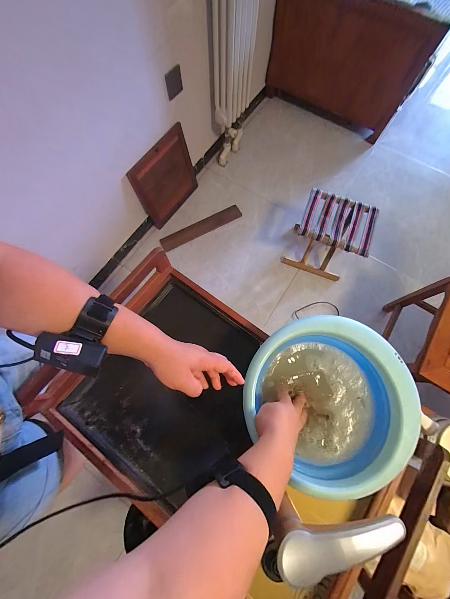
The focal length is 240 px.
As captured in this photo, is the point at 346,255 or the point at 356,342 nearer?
the point at 356,342

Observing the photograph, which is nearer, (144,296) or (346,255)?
(144,296)

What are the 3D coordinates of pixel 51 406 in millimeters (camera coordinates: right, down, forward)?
(-353, 217, 480)

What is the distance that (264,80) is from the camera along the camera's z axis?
1.43m

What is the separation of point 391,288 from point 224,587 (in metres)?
1.34

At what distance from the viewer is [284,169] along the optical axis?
4.871 ft

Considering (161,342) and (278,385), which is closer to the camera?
(161,342)

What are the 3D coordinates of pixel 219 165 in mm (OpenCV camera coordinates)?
(-34, -825, 1459)

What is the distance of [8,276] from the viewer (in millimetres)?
238

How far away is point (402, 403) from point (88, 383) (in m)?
0.60

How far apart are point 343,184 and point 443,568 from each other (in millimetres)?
1593

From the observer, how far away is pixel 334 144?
1.45 metres

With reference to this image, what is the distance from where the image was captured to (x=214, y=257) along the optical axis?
51.65 inches

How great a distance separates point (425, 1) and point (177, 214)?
1665mm

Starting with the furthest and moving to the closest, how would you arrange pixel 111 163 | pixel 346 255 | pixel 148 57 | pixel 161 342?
pixel 346 255
pixel 111 163
pixel 148 57
pixel 161 342

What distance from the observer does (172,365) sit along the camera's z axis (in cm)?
31.2

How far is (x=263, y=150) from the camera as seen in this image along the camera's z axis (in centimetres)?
149.0

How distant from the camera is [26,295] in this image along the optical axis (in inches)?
9.76

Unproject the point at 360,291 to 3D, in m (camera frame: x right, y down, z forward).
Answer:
(0.735, -0.042, 1.281)

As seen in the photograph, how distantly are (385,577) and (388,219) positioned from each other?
4.897 ft

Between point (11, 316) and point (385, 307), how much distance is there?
4.664 ft

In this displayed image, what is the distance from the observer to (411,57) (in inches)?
42.68

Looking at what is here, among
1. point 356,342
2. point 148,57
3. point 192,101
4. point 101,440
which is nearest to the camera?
point 356,342
